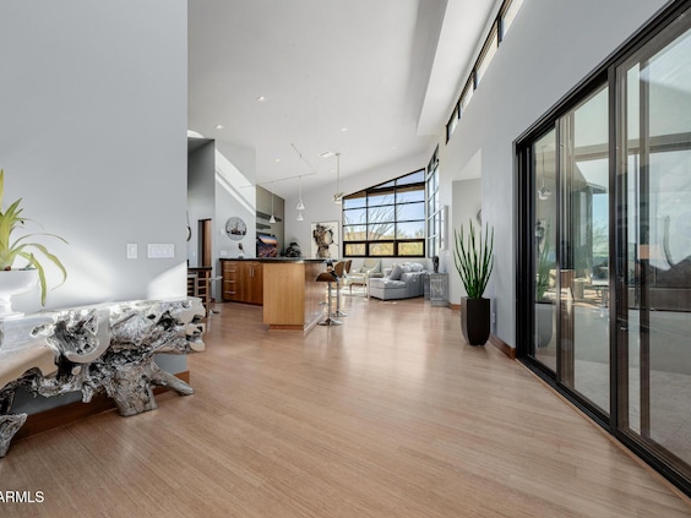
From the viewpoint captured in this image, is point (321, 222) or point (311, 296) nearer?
point (311, 296)

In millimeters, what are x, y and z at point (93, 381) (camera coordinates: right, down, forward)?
(-1497, 729, 2062)

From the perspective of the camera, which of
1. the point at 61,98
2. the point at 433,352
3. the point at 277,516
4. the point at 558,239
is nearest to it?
the point at 277,516

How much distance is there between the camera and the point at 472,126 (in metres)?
4.99

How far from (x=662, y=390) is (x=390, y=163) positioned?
9.95m

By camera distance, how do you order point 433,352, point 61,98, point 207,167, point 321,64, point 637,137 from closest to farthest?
point 637,137 < point 61,98 < point 433,352 < point 321,64 < point 207,167

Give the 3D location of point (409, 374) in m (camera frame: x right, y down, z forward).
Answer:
(0.57, 1.01, 3.00)

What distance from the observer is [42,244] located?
2091mm

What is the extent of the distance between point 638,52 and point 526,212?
1663mm

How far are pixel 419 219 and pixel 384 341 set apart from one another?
6932 millimetres

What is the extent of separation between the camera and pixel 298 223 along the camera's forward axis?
13045mm

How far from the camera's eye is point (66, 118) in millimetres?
2170

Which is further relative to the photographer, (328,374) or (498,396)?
(328,374)

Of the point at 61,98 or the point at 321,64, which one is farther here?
the point at 321,64

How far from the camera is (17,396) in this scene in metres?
1.99

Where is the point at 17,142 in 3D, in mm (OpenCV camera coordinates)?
(-1880, -668, 1993)

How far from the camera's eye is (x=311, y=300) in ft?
17.0

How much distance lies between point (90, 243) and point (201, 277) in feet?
13.8

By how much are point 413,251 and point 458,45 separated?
6539mm

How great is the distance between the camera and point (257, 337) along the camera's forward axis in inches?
174

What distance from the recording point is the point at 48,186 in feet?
6.91

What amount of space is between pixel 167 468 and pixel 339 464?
829 mm

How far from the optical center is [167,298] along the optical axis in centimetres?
262
